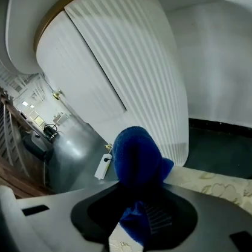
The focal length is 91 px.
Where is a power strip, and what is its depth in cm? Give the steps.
Pixel: (101, 166)
Edge pixels: (98, 179), (108, 153)
Apparent span = sqrt((108 - 98)**2 + (179 - 153)**2) = 28 px
True span ~ 24.6 cm
Depth = focal length * true span / apparent span = 91 * 24.6 / 28 = 80.0 cm
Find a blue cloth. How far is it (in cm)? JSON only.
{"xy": [136, 154], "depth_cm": 9.4}
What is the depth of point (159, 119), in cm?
22.0
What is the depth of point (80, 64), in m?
0.118
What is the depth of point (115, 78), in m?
0.139
